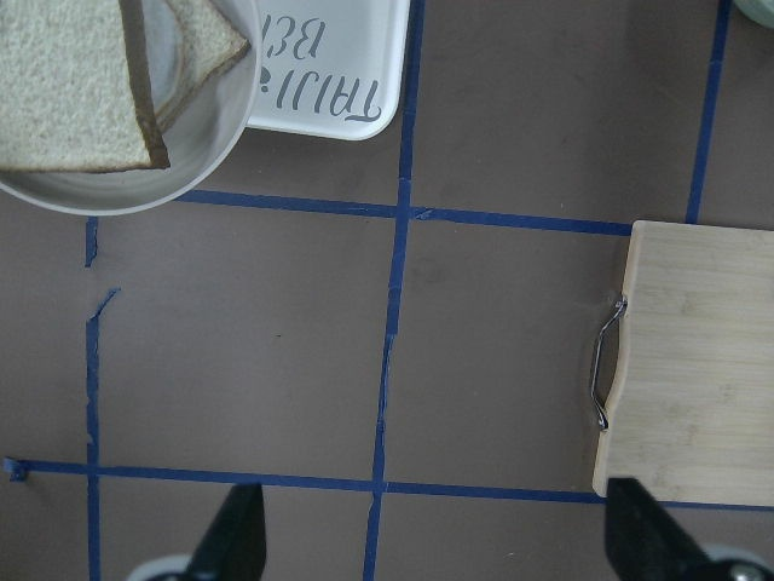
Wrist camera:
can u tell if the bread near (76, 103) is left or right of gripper left
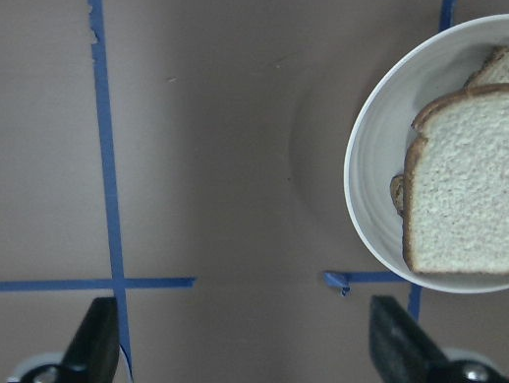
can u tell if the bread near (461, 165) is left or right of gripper right
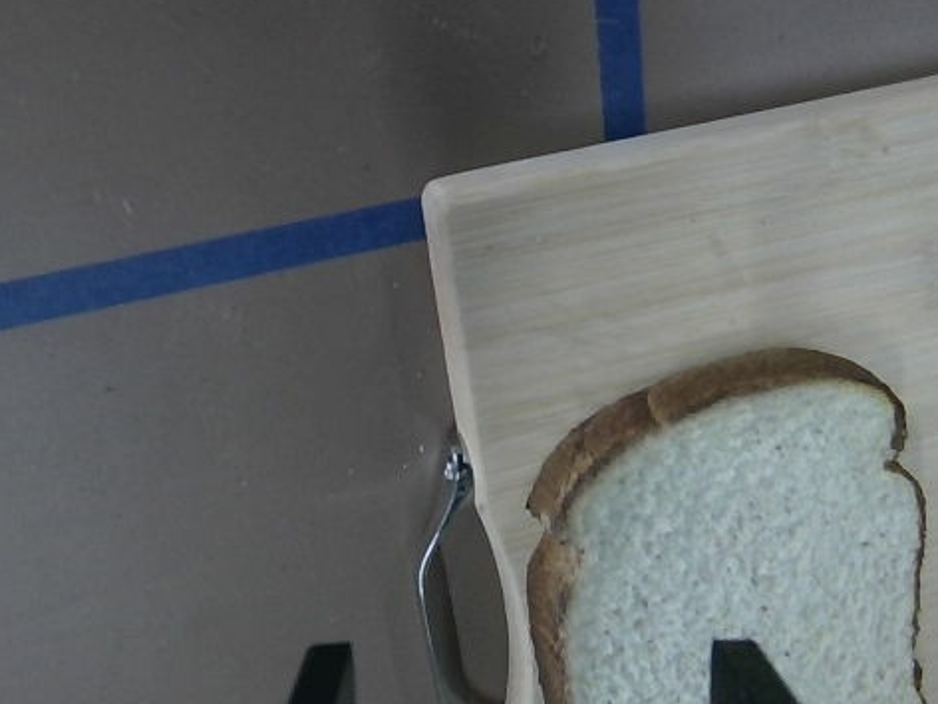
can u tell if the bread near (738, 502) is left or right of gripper right
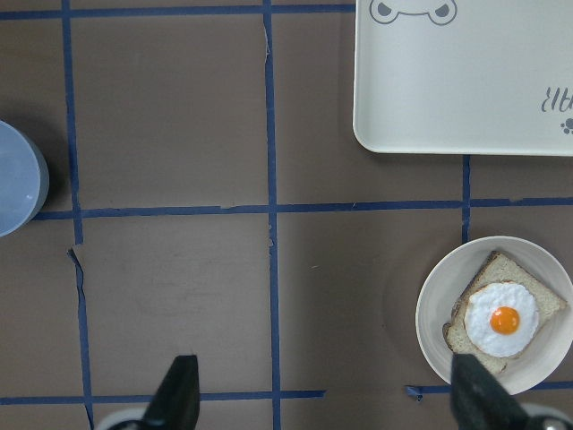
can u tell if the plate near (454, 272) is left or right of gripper right
